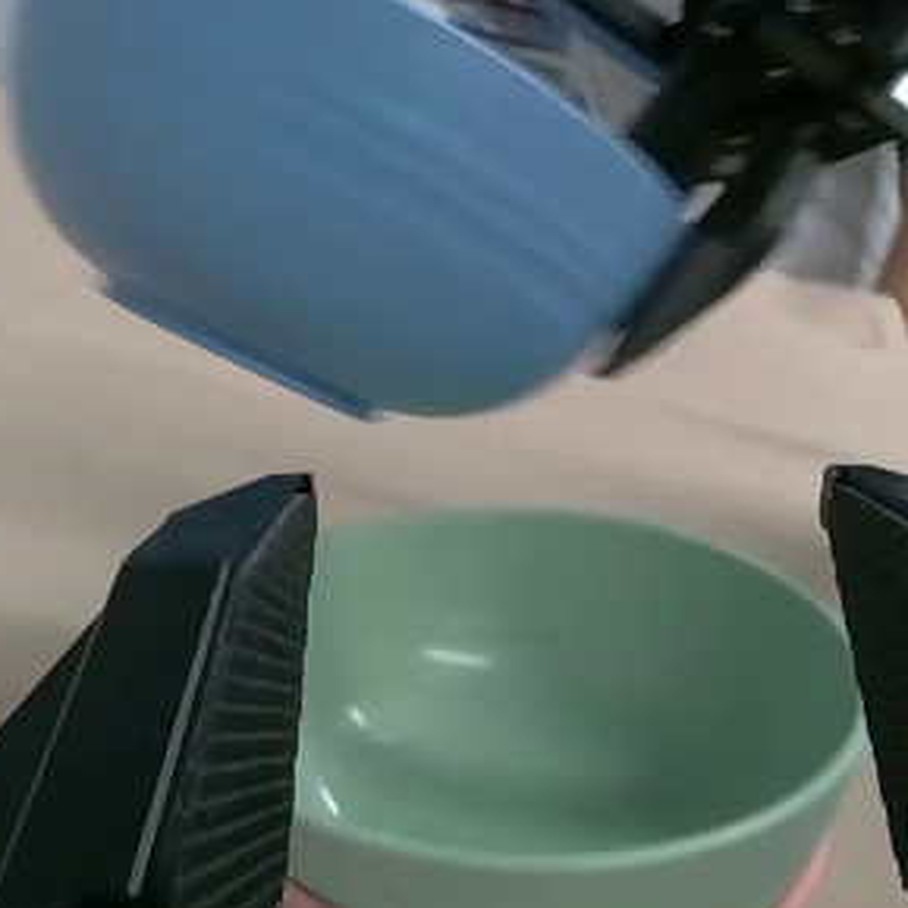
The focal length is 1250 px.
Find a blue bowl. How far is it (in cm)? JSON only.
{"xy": [315, 180], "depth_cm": 18.7}
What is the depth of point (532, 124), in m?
0.191
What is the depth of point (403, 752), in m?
0.290
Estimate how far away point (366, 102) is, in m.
0.184
